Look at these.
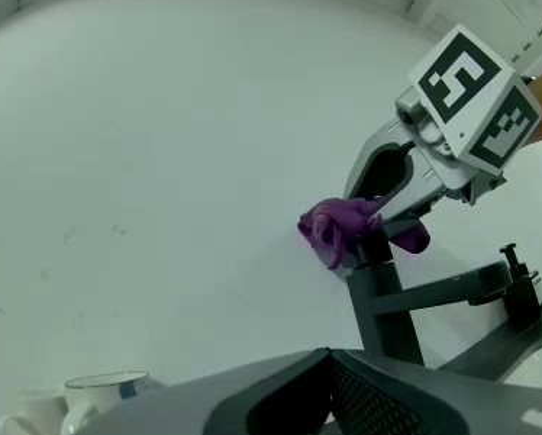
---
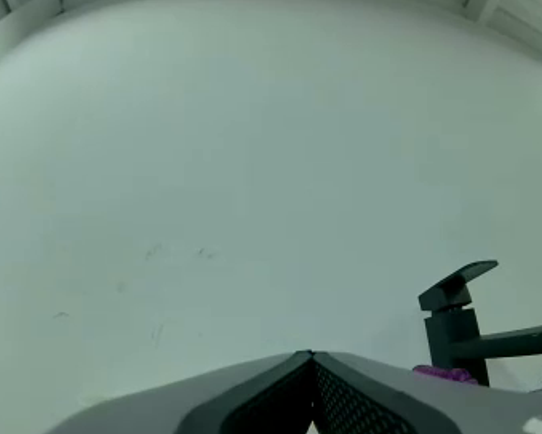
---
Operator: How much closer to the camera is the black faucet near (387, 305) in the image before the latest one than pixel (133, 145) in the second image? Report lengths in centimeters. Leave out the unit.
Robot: 24.6
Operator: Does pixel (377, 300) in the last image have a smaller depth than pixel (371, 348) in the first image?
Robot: No.
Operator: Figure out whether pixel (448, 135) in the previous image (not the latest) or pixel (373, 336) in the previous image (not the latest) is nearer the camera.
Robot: pixel (448, 135) in the previous image (not the latest)
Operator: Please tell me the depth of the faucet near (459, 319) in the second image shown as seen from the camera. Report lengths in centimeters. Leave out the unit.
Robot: 18.3
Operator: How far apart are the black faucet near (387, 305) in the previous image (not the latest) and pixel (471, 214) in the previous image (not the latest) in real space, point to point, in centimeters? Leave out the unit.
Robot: 36.3
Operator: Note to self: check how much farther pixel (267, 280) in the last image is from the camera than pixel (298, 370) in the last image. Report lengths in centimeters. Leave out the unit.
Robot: 19.0
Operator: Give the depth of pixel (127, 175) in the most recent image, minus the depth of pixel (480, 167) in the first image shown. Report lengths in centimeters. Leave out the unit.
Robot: 26.6
